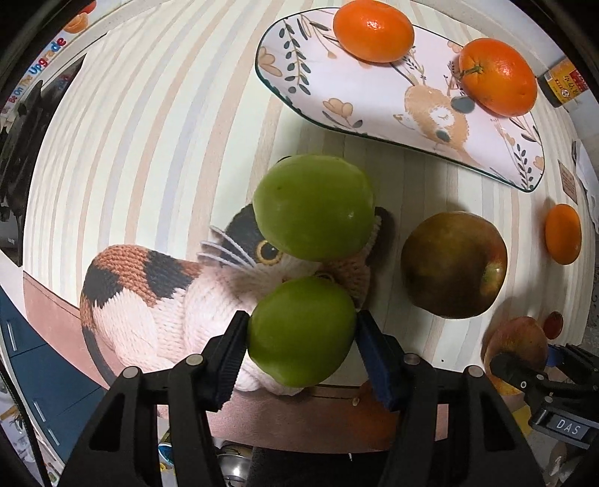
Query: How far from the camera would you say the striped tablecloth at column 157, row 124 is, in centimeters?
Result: Approximately 14.3 cm.
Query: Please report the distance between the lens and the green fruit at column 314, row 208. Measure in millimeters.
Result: It's 93 mm away.
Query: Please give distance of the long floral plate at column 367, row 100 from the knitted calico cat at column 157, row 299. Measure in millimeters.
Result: roughly 211 mm
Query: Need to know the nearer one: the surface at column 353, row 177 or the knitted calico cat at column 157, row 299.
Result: The surface at column 353, row 177 is the nearer one.
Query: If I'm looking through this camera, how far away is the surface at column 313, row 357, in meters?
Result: Depth: 0.091 m.
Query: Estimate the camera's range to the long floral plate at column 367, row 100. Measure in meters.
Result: The long floral plate at column 367, row 100 sits about 0.133 m away.
